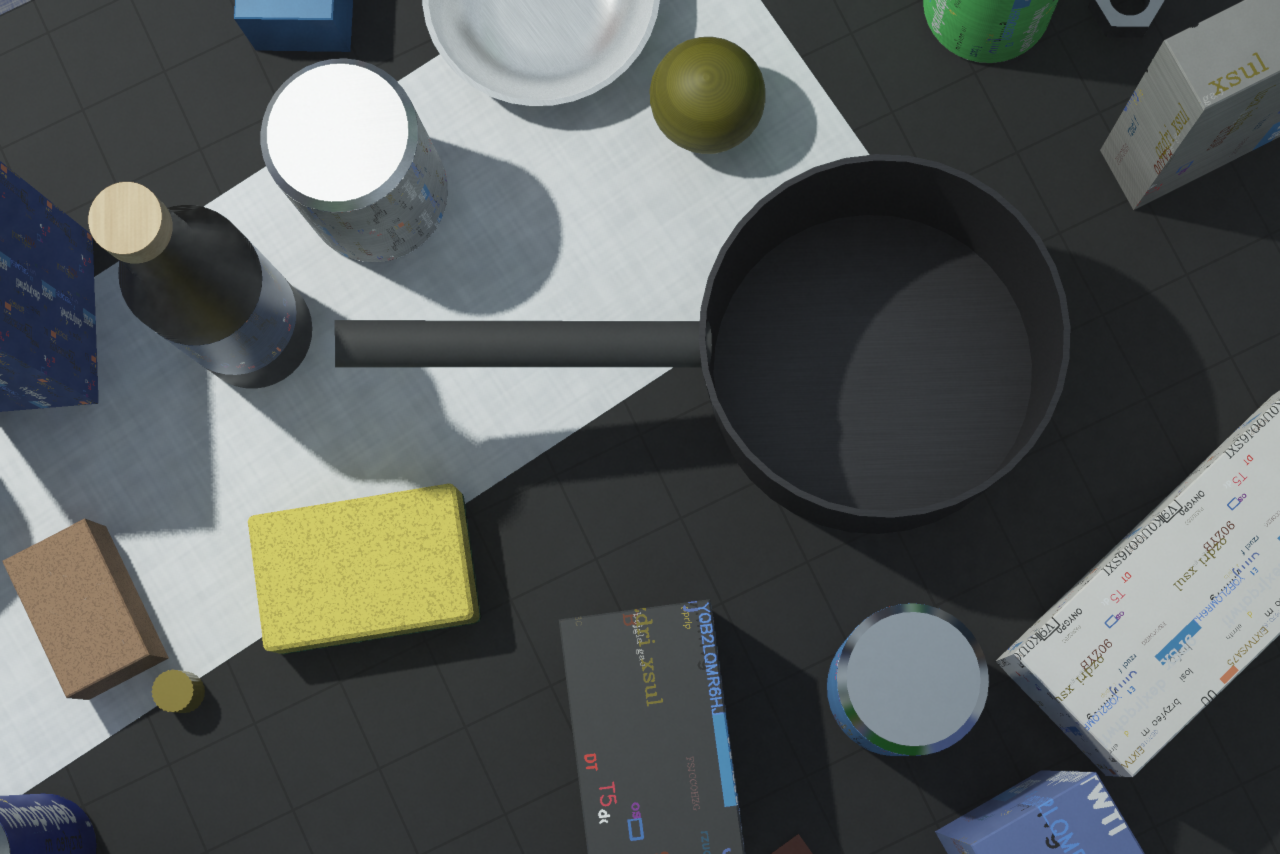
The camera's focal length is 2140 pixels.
Where along the depth axis is the sponge at (363,569), counting from the camera?
A. 163.1 centimetres B. 41.9 centimetres C. 65.9 centimetres D. 103.7 centimetres
D
Looking at this photo, what's the depth of the can at (355,159)?
A. 172.2 centimetres B. 57.0 centimetres C. 32.8 centimetres D. 99.1 centimetres
D
Quick one: depth of the bottle at (203,286)?
A. 442.5 centimetres B. 156.3 centimetres C. 263.0 centimetres D. 92.9 centimetres
D
What depth would a depth sensor at the camera report for the surface at (151,34)?
A. 112.1 centimetres B. 69.8 centimetres C. 289.0 centimetres D. 180.0 centimetres
A
Range to the cap at (178,691)?
A. 104.4 centimetres B. 202.4 centimetres
A
